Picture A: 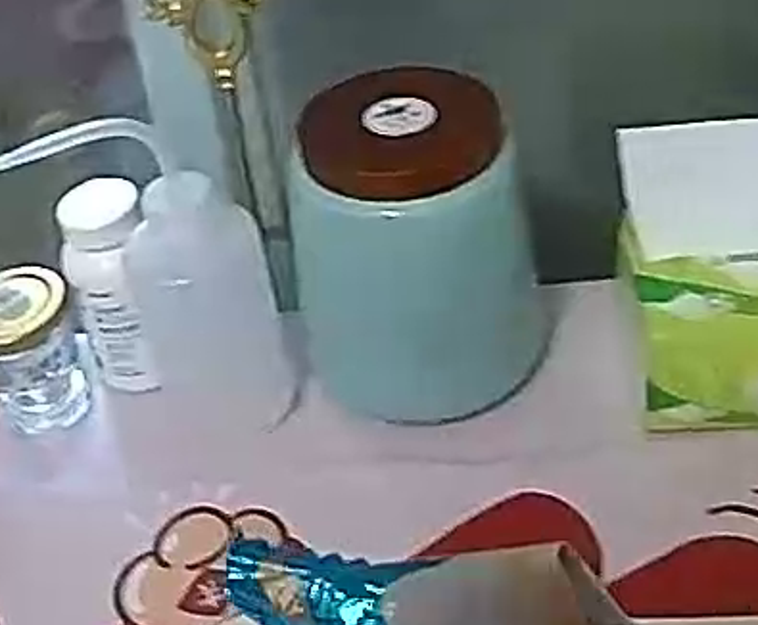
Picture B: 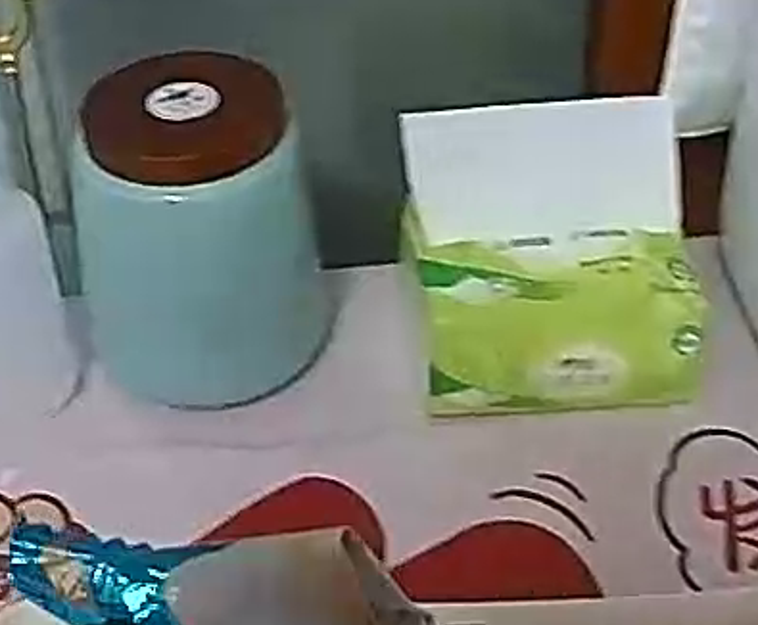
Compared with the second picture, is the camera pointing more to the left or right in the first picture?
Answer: Left
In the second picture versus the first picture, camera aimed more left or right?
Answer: Right
